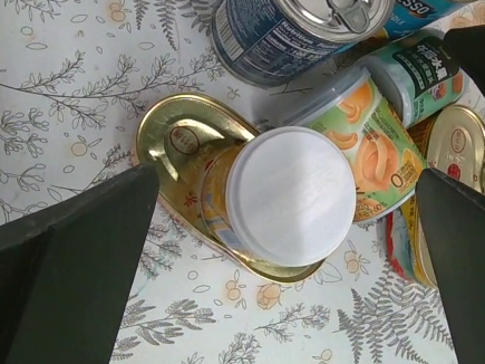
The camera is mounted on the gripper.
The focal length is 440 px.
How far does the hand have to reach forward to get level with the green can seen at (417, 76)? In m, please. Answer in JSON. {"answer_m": 0.141}
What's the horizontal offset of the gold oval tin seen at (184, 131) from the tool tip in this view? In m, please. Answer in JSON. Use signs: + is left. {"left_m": 0.061}
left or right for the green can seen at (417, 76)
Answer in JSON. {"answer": "right"}
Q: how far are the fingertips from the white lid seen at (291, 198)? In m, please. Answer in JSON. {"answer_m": 0.056}
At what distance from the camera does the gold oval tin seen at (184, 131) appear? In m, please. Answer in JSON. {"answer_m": 0.260}
